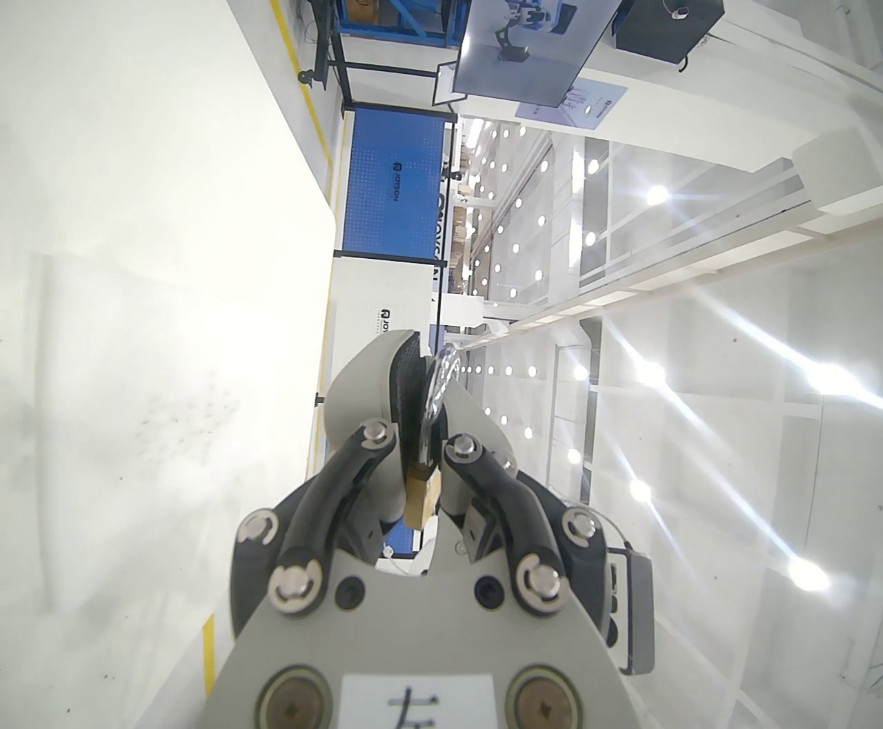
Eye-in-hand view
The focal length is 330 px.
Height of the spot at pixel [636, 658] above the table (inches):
12.7
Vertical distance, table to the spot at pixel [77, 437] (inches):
0.0
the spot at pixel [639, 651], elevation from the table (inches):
12.8
